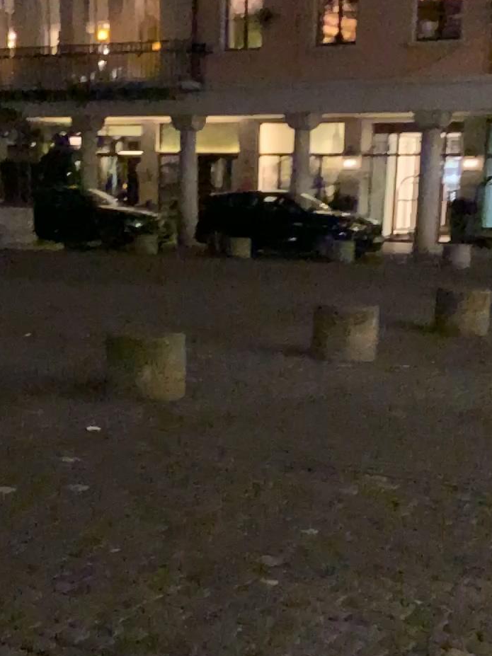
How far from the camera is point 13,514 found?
4.34m

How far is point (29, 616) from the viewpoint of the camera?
328 centimetres

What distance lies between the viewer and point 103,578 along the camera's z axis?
362 cm

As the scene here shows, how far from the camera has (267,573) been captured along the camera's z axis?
147 inches

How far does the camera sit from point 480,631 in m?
3.25
